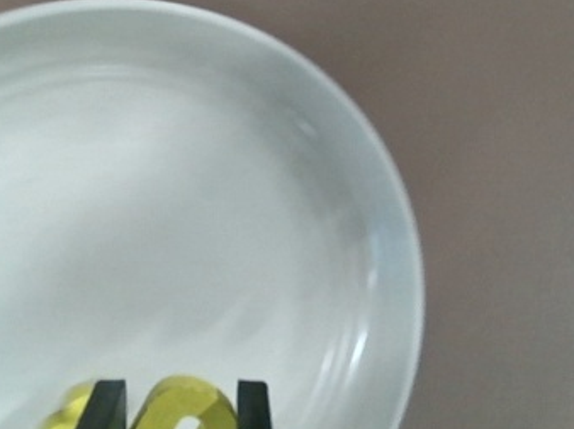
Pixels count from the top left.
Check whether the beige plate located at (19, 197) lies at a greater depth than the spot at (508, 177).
no
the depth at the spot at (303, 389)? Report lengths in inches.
9.3
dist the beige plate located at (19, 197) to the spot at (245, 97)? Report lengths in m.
0.073
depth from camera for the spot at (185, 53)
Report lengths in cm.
18.7
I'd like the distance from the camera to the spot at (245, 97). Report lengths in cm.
20.2
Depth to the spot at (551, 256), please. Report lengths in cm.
29.0
